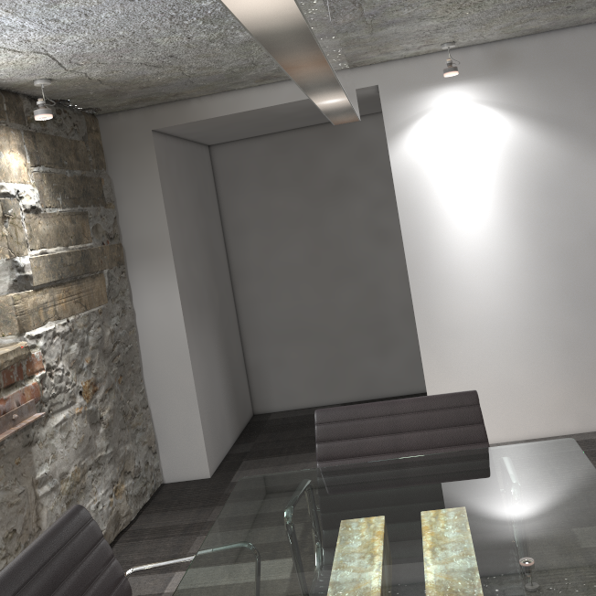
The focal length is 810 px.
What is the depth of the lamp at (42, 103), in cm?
345.5
